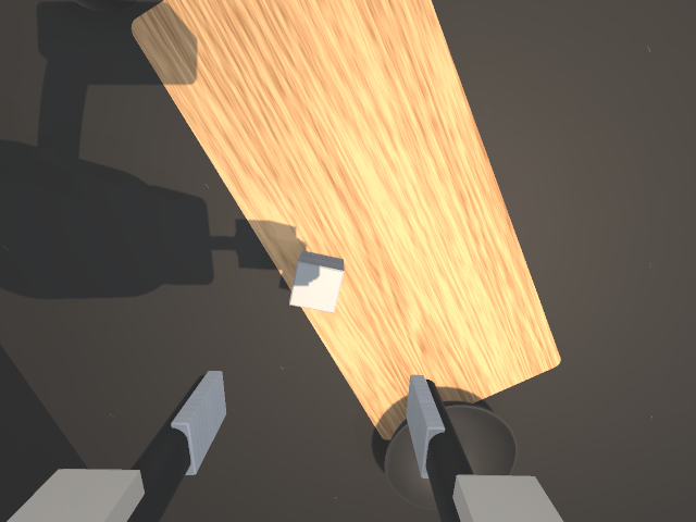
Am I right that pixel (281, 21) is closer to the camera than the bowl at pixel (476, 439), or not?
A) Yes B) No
A)

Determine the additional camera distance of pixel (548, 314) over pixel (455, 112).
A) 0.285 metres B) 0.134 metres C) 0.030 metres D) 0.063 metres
D)

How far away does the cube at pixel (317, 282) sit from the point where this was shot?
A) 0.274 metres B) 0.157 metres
A)

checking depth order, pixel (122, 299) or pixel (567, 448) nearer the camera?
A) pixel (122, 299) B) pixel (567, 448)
A)

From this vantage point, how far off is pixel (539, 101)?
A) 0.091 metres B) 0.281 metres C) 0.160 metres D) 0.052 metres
B)

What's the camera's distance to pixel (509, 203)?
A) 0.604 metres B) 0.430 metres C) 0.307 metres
C)

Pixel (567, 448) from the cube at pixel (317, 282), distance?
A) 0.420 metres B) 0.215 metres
A)

